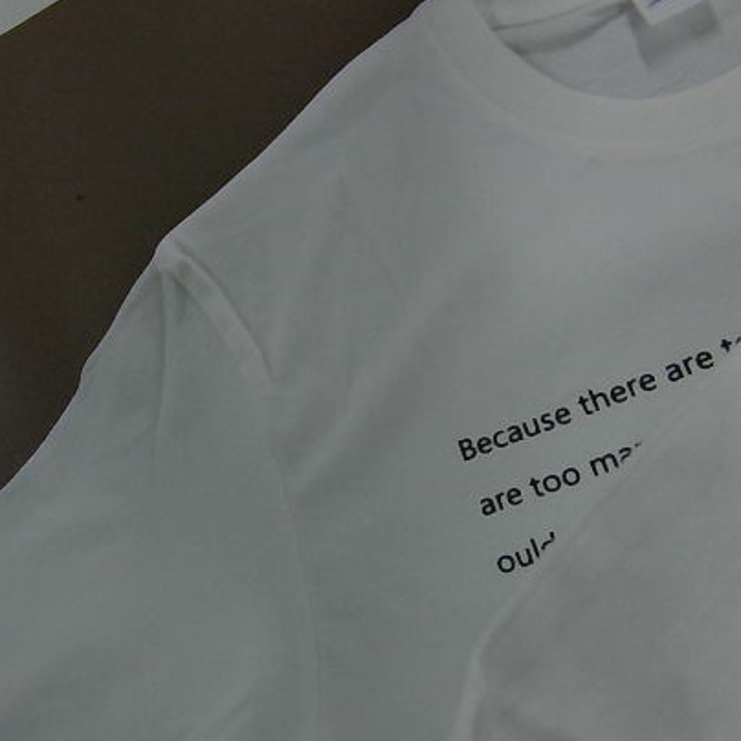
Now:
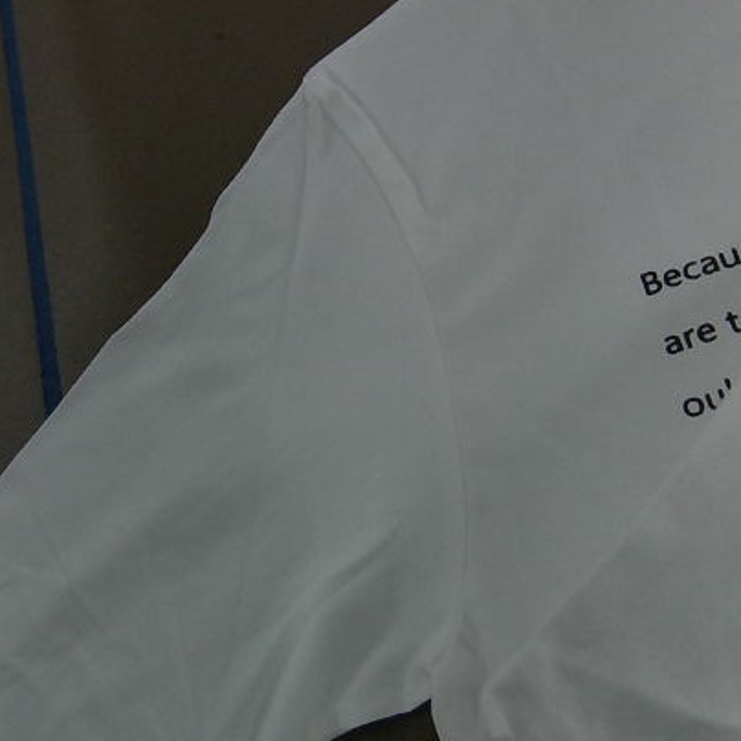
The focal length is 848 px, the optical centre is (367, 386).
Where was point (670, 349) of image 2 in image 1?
[485, 510]
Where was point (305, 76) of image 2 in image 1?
[159, 245]
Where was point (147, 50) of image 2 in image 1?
[13, 209]
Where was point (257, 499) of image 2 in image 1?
[137, 651]
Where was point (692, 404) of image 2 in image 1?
[504, 561]
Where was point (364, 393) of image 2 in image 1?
[226, 550]
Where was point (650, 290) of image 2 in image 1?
[466, 456]
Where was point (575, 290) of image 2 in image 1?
[403, 456]
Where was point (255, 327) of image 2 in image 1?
[127, 486]
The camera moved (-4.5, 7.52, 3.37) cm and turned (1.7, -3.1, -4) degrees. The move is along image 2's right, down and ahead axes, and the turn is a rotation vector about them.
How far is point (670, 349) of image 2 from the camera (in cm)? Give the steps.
Same point in image 1: (485, 510)
Lens distortion: small
Without the rotation = (485, 510) rotated by (-1.7, 3.1, 4) degrees = (523, 547)
Disparity in y = 547 − 349 = 198 px
Pixels from centre = 547 − 386 = 161 px
Depth = (focal length × move down − pixels from centre × move ahead) / disparity = (848 × 7.52 − 161 × 3.37) / 198 = (6376.96 − 542.57) / 198 = 5834.39 / 198 = 29.5 cm
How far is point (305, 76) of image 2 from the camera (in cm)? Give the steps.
Same point in image 1: (159, 245)
Lens distortion: small
Without the rotation = (159, 245) rotated by (-1.7, 3.1, 4) degrees = (217, 260)
Disparity in y = 260 − 76 = 184 px
Pixels from centre = 260 − 386 = -126 px
Depth = (focal length × move down − pixels from centre × move ahead) / disparity = (848 × 7.52 − (-126) × 3.37) / 184 = (6376.96 − (-424.62)) / 184 = 6801.58 / 184 = 37.0 cm
